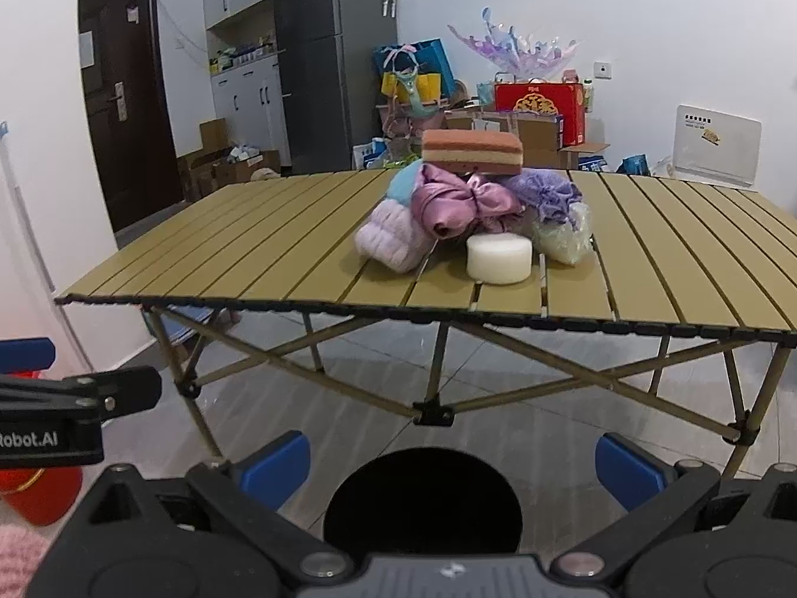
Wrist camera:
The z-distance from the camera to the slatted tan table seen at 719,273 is 16 inches.
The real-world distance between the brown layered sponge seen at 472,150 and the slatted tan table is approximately 11 inches.
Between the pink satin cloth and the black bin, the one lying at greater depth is the black bin.
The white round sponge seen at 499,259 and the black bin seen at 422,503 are 14 inches apart.
